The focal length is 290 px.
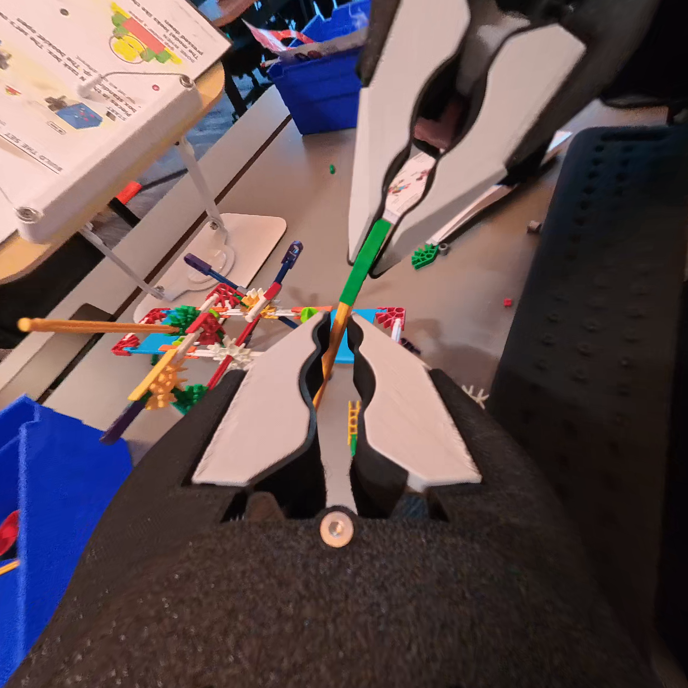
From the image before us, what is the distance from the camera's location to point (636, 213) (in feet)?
0.818

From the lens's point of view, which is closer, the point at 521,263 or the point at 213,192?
the point at 521,263

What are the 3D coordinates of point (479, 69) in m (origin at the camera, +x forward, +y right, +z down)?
(0.119, 0.056, -0.114)

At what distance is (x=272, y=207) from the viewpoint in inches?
17.98

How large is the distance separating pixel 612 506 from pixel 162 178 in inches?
138.85

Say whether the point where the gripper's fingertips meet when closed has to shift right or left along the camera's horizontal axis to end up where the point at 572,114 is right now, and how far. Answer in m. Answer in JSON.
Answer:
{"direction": "right", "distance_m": 0.080}

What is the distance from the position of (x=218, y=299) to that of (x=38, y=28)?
11.34 inches

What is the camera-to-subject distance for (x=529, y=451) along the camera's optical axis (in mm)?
189

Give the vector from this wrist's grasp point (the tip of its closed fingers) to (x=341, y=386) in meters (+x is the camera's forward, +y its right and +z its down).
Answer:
(0.122, -0.003, 0.055)

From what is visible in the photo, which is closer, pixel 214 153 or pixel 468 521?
pixel 468 521

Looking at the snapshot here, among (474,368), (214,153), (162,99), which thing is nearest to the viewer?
(474,368)

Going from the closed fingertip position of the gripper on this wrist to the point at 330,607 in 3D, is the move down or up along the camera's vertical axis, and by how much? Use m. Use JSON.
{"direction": "down", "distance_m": 0.054}

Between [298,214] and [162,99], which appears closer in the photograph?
[162,99]

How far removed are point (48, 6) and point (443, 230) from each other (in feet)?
1.364

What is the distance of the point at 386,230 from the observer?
0.119 meters

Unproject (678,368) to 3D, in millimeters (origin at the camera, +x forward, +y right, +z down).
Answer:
(196, 228, 17)

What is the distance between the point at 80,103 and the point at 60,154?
0.055m

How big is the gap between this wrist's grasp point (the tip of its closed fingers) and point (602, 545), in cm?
19.0

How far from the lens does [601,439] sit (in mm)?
181

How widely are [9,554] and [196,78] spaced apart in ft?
1.644

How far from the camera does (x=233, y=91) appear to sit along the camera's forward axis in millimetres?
2056

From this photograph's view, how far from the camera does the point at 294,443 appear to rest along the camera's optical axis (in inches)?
2.78

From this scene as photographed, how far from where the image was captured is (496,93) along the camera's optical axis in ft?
0.340

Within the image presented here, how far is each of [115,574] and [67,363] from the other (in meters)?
0.512

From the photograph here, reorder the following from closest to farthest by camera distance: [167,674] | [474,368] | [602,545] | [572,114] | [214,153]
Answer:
[167,674] → [572,114] → [602,545] → [474,368] → [214,153]

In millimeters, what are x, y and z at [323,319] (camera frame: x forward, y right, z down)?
(122, -9, -10)

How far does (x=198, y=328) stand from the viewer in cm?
19.7
